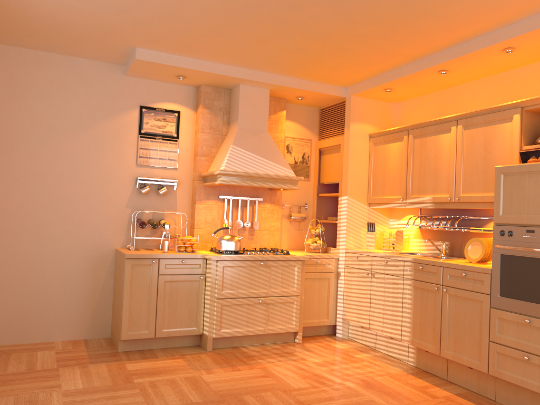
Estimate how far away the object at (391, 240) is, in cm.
494.2
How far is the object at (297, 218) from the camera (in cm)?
544.7
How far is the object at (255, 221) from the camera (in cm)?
508.3
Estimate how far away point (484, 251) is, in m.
3.774
